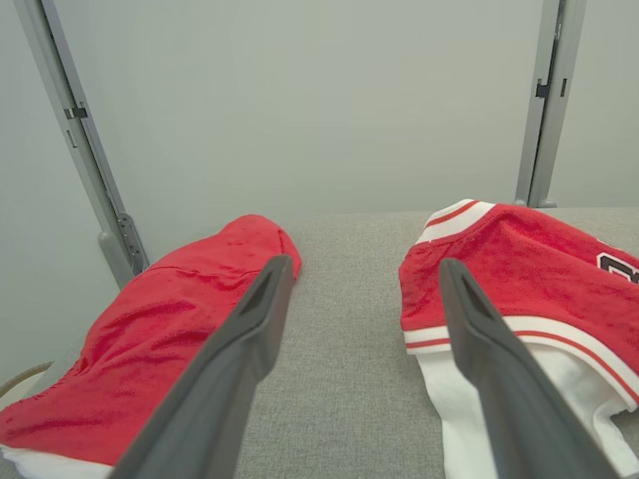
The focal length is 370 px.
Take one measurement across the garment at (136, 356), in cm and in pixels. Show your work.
Real size ≈ 28.1 cm
Endpoints: (26, 477), (264, 218)
Apparent size = sqrt((264 - 26)^2 + (477 - 218)^2) = 352 px
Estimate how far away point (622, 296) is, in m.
0.215
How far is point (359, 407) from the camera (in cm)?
24.5
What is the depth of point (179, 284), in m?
0.294
